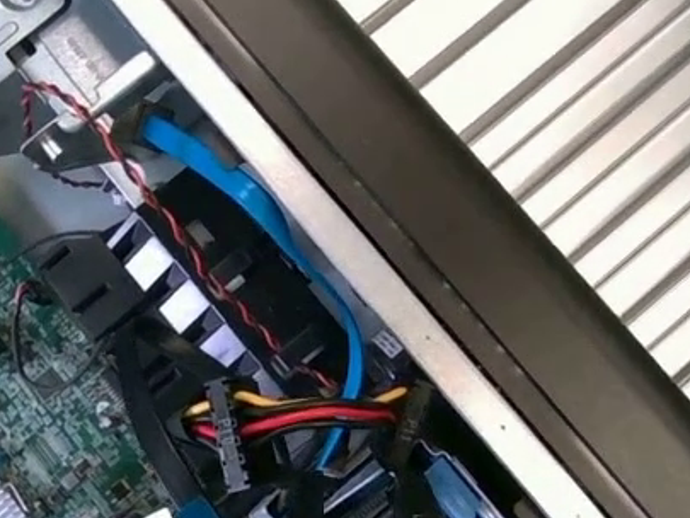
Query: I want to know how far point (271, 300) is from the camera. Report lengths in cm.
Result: It's about 23.4 centimetres away.
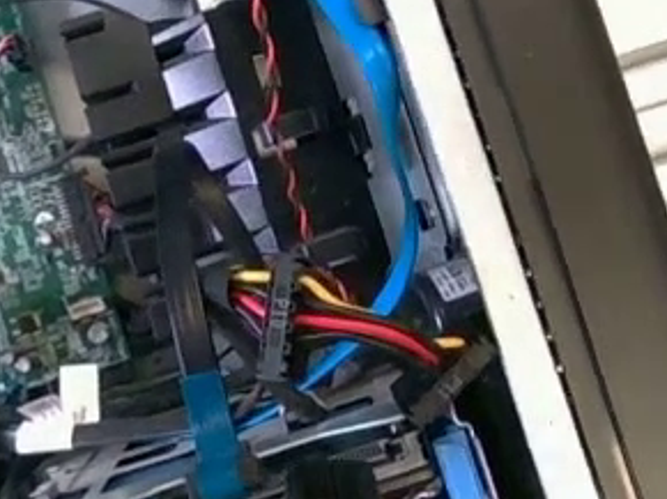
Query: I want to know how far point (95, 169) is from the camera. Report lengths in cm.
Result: It's about 34.1 centimetres away.
